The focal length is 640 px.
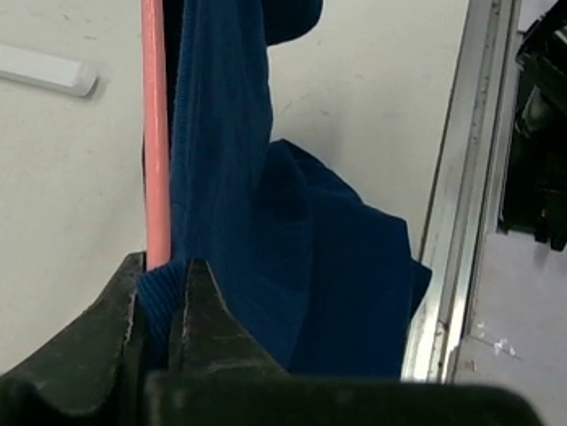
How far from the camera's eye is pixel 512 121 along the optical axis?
23.27 inches

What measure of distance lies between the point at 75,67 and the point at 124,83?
5.1cm

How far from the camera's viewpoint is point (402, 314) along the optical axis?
50.1cm

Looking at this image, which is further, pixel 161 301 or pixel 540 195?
pixel 540 195

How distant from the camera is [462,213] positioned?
56.0 centimetres

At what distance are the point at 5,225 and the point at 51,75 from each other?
15.9 cm

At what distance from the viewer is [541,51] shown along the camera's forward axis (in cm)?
47.7

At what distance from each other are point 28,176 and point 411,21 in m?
0.404

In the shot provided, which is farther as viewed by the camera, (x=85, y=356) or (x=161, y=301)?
(x=161, y=301)

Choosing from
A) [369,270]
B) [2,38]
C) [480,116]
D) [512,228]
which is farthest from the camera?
[2,38]

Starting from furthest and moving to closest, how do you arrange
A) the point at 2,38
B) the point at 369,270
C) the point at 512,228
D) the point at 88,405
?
the point at 2,38 > the point at 512,228 > the point at 369,270 > the point at 88,405

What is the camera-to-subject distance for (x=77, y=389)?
2.87 inches

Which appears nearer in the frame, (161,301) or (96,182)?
(161,301)

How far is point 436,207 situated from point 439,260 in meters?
0.048

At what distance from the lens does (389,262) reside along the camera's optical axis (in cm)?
50.9

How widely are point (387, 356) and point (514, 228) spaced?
15.7 centimetres

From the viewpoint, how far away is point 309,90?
24.22 inches

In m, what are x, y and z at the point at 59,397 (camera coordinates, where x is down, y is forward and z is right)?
(0.020, 0.068, -0.025)

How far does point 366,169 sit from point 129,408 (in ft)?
1.675

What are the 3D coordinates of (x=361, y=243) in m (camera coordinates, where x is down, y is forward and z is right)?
(0.023, 0.507, 0.059)

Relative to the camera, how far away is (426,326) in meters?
0.521

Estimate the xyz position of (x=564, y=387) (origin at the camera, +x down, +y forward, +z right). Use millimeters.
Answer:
(128, 498, 203)

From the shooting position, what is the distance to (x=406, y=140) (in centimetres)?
58.8
